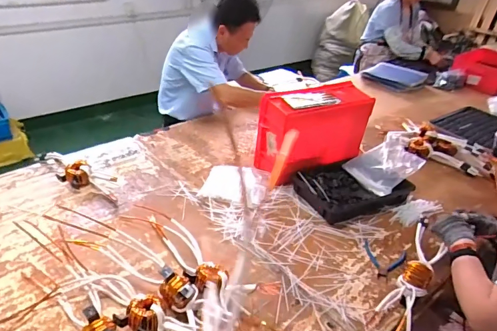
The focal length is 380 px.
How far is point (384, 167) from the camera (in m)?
1.317
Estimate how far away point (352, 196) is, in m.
1.331
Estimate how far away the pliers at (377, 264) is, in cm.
110.9
